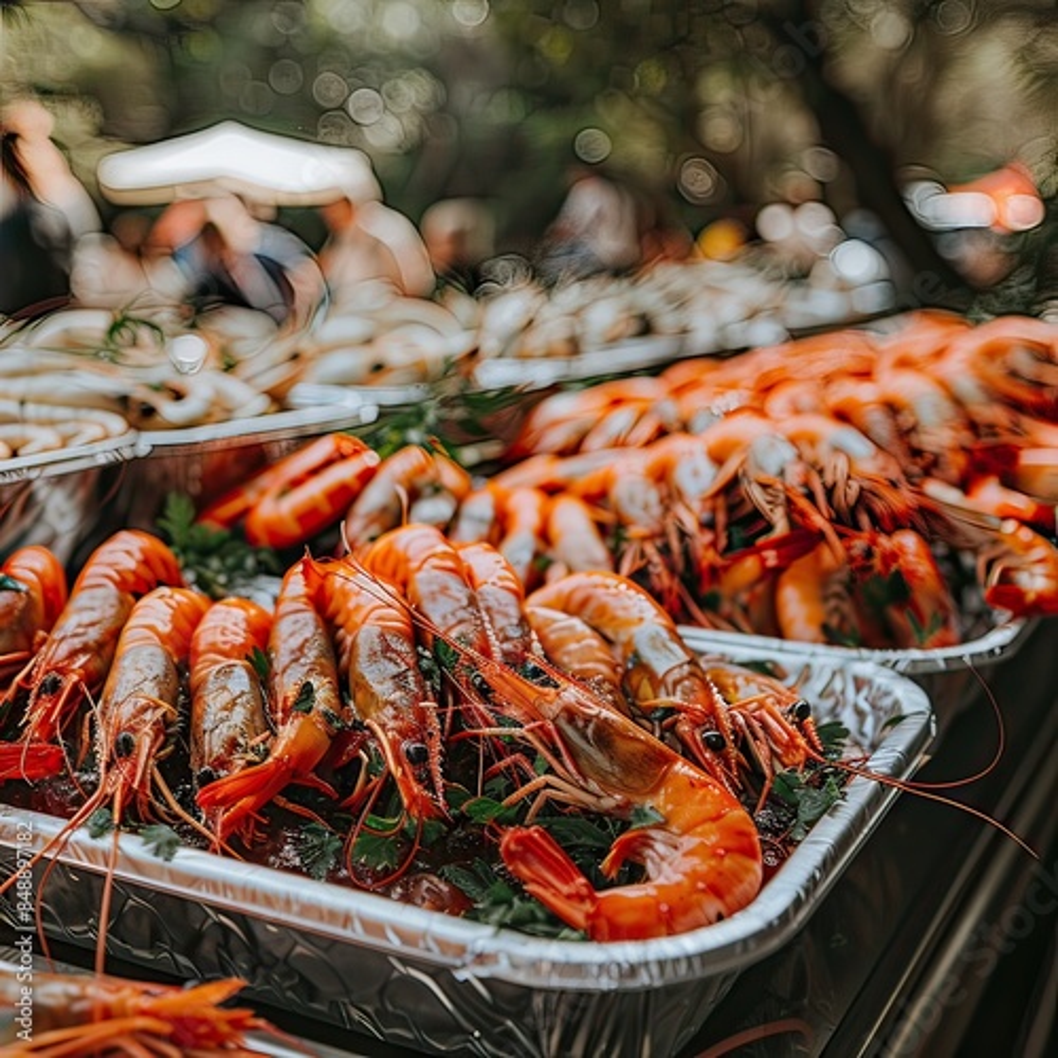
width (the cooked shrimp @ (288, 705)) - 1.3 inches.
the whole prawn @ (629, 781) distance from lens - 29.2 inches.
